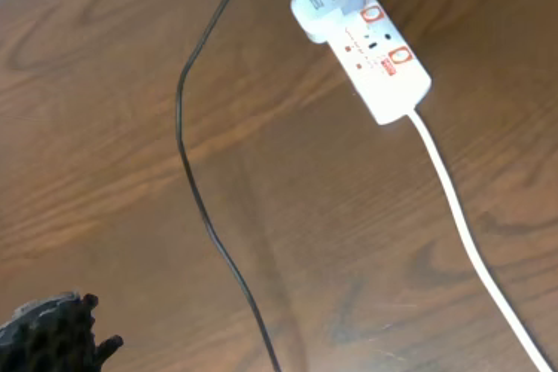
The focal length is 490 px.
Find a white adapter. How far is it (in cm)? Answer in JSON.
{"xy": [342, 18], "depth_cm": 47.4}
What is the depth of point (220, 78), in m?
0.53
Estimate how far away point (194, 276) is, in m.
0.48
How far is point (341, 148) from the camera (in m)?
0.48
